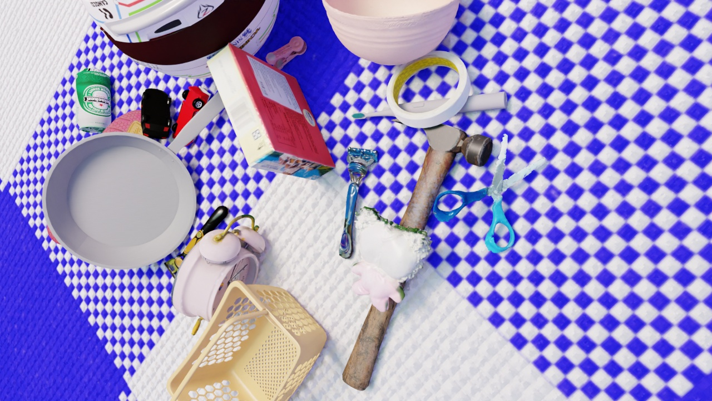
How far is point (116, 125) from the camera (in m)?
0.772
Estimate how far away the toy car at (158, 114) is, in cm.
78.5
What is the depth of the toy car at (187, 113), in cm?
76.9
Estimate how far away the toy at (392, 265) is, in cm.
57.0
